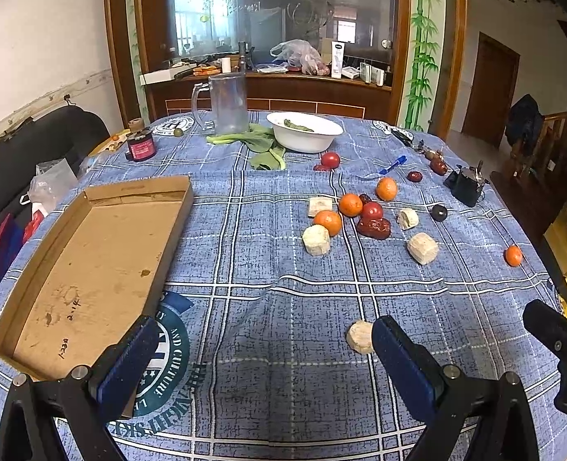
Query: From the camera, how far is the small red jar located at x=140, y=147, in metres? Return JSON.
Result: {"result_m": 0.445}
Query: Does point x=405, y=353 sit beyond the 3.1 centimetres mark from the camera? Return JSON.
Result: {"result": true}
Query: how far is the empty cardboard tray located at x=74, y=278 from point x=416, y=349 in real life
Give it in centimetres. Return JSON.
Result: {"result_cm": 34.3}
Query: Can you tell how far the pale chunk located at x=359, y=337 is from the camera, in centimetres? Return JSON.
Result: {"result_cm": 19.2}
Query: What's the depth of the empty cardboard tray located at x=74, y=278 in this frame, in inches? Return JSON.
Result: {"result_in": 9.0}
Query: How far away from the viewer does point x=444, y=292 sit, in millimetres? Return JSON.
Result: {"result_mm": 239}
